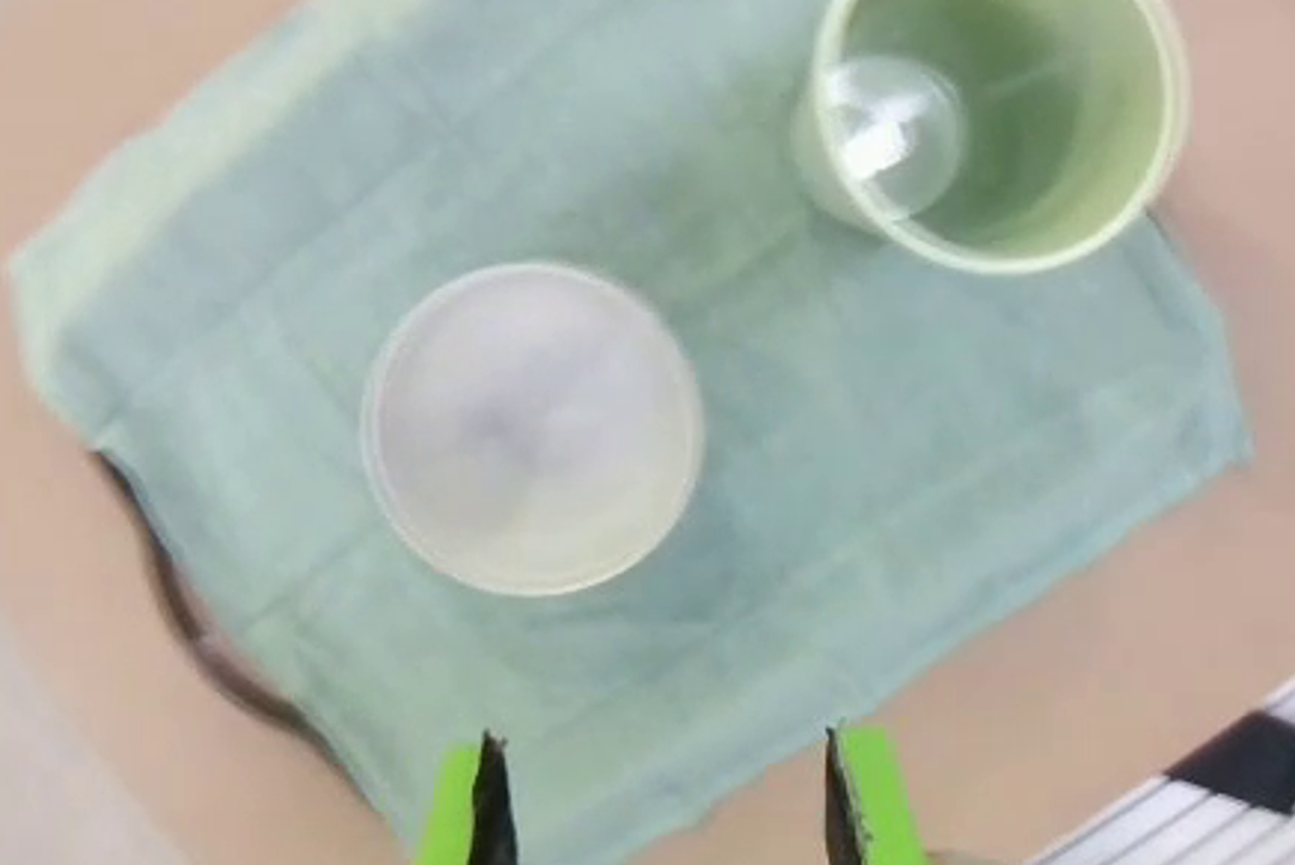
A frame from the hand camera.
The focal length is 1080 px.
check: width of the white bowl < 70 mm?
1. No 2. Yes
1. No
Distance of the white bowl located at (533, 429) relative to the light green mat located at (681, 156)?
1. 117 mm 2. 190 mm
1. 117 mm
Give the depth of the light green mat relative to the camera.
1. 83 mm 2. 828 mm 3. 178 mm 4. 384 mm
4. 384 mm
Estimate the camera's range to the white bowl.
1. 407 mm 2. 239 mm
1. 407 mm
